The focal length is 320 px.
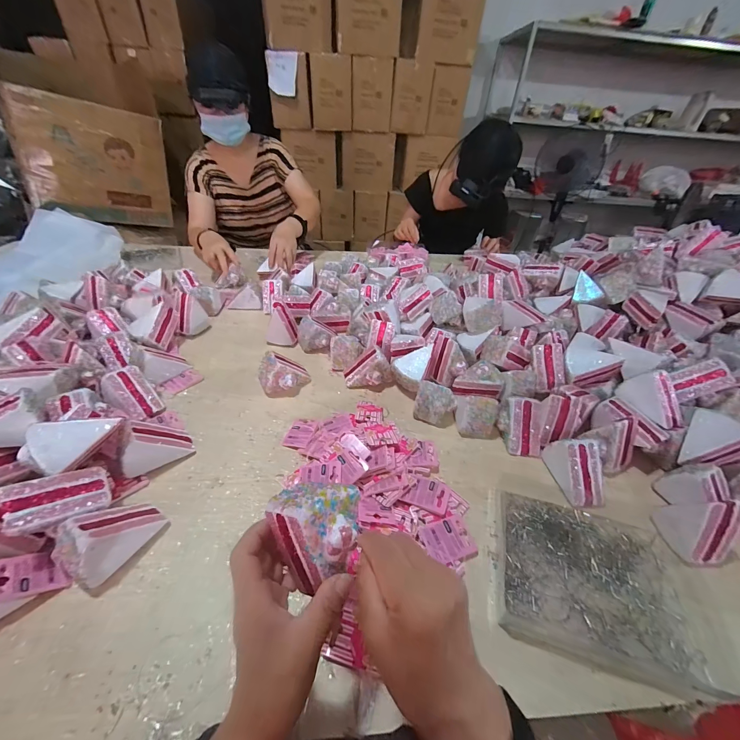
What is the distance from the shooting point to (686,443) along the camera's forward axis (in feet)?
1.62

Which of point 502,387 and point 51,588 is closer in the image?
point 51,588

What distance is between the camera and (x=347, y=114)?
2161 mm

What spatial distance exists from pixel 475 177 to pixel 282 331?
0.91 meters

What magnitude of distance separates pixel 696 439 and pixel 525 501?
0.946 ft

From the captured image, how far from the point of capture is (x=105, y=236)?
1004mm

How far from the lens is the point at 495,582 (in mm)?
378

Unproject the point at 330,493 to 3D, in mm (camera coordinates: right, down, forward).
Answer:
(-32, 100, 259)

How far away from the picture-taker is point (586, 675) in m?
0.32

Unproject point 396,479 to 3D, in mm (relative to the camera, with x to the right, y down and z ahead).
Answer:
(37, 152, 443)

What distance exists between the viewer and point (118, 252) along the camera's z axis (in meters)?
1.02

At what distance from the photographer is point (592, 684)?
317 mm

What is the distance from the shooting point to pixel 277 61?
6.594 feet

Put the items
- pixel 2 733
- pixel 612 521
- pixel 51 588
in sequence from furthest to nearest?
1. pixel 612 521
2. pixel 51 588
3. pixel 2 733

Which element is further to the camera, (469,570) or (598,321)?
(598,321)

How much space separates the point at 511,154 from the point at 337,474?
116.0 centimetres

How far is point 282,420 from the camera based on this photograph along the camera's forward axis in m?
0.55

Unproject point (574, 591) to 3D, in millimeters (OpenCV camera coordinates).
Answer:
(242, 262, 379)

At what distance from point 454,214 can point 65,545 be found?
1.55 metres

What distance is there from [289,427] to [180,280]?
22.95 inches

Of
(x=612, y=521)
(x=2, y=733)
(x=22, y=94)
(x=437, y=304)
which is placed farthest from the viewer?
(x=22, y=94)

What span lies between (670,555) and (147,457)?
70.9 cm

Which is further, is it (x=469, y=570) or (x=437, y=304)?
(x=437, y=304)
